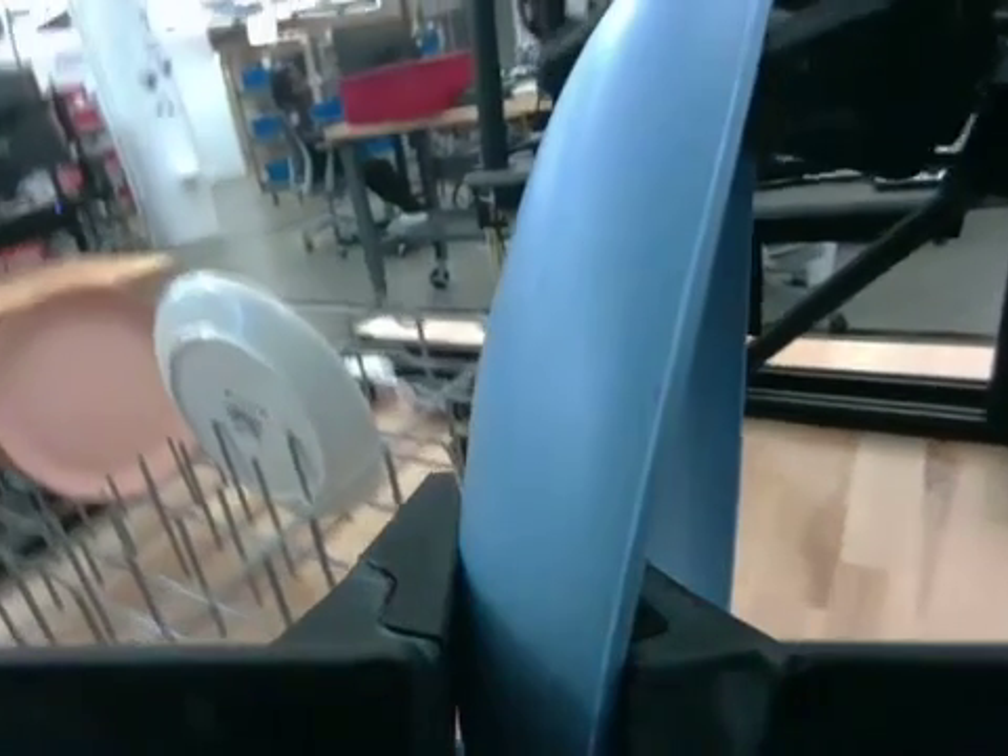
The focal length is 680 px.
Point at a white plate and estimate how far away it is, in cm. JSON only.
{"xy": [259, 381], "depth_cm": 44.0}
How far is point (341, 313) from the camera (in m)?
3.663
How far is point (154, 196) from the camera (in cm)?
532.7
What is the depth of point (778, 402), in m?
0.590
